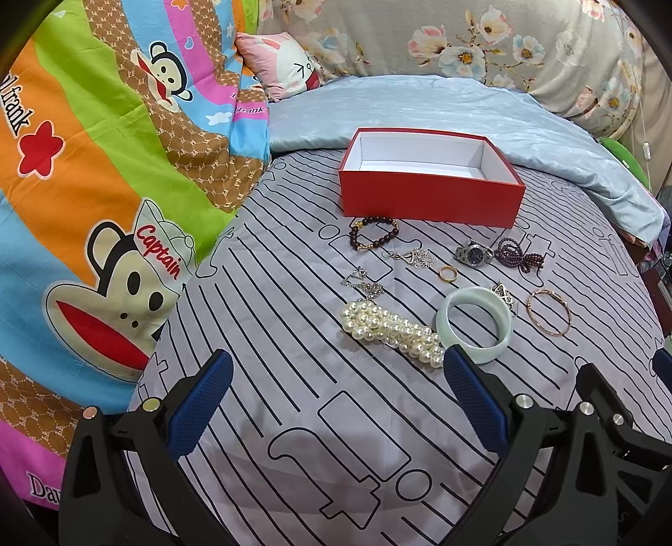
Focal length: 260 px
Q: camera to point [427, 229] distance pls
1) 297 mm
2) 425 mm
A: 1) 297 mm
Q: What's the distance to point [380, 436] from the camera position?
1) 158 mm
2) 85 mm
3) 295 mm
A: 1) 158 mm
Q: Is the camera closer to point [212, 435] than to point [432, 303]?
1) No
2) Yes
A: 2) Yes
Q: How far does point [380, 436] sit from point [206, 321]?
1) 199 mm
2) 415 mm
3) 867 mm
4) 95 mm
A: 1) 199 mm
